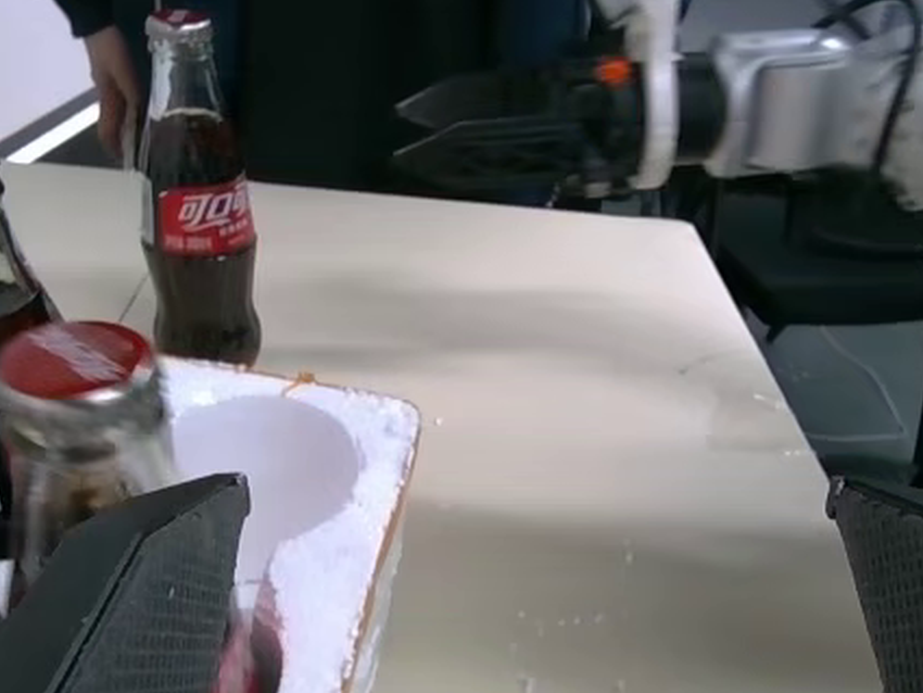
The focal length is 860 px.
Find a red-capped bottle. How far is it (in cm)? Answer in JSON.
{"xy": [198, 227], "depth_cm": 41.0}
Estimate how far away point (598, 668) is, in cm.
33.4
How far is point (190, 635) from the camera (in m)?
0.082
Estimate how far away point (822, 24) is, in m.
0.380
